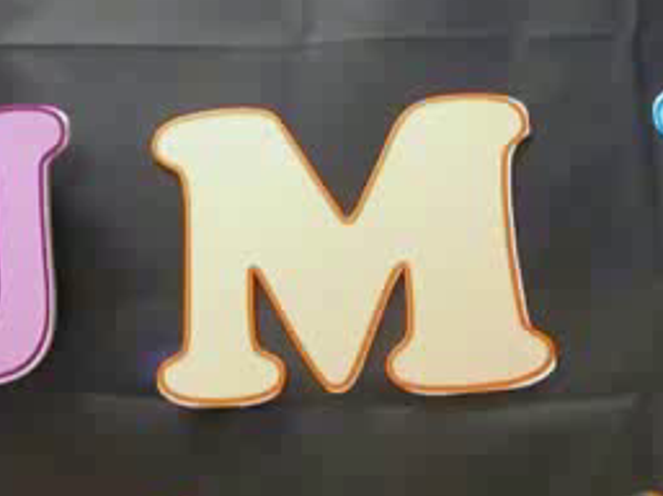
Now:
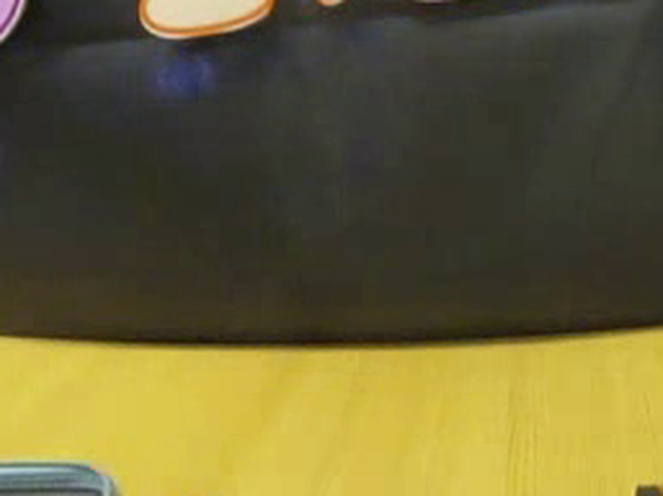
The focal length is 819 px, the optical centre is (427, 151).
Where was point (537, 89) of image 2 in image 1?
[523, 473]
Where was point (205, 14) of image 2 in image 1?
[219, 388]
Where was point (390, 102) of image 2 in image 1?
[388, 478]
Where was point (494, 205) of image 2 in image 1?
out of view
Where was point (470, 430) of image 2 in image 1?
out of view
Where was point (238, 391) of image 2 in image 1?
out of view
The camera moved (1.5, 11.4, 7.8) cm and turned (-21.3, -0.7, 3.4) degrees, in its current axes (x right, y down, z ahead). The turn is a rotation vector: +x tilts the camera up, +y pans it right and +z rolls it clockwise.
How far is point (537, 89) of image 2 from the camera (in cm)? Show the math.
Match in image 1: (523, 473)
Lens distortion: too large to triangulate
Depth ≈ 69.0 cm
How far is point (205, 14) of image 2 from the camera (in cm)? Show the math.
Match in image 1: (219, 388)
Lens distortion: too large to triangulate
Depth ≈ 69.7 cm
